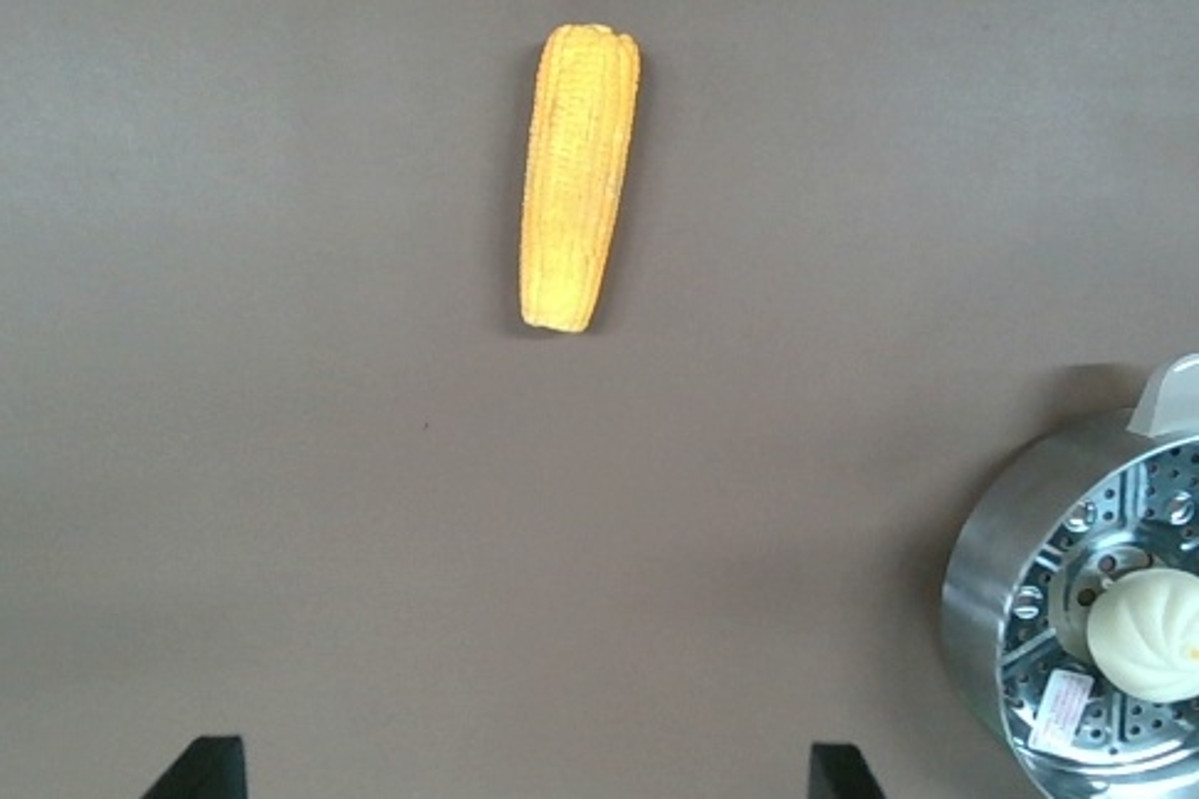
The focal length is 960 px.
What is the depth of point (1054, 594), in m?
0.586
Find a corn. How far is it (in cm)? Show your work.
Pixel: (584, 97)
Endpoints: (554, 327), (595, 26)
Span in the image = √((595 − 554)² + (327 − 26)²) = 304 px
Real span ≈ 15.2 cm
Depth = focal length × real span ÷ span in the image = 960 × 15.2 ÷ 304 = 48.0 cm
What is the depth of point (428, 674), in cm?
57.5
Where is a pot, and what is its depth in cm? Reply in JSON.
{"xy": [1168, 572], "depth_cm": 56.1}
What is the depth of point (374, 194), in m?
0.520
